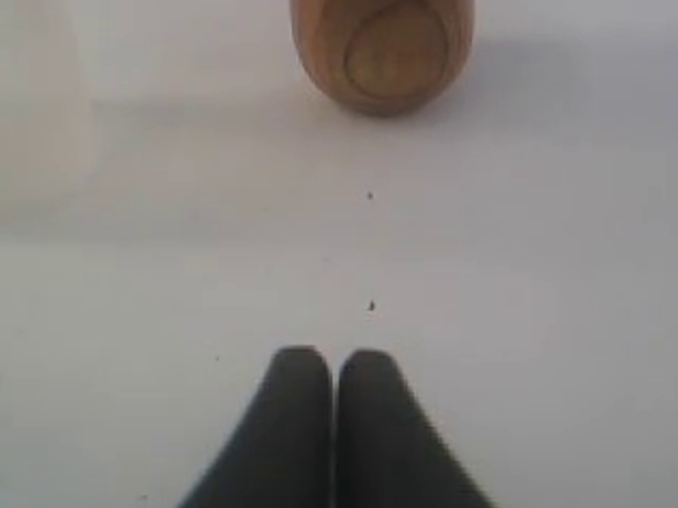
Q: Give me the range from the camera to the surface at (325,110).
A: 0.482 meters
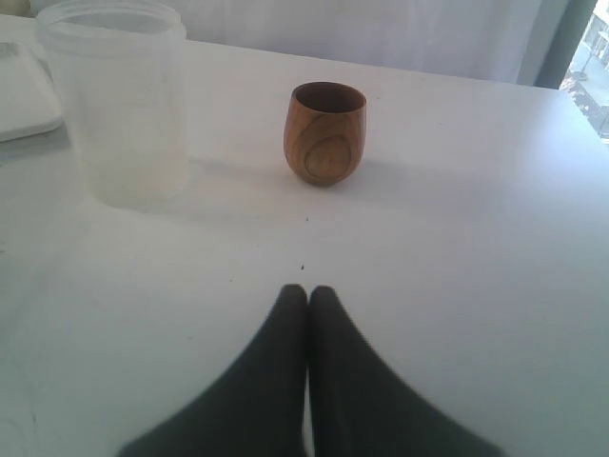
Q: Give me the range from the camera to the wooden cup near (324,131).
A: 0.388 meters
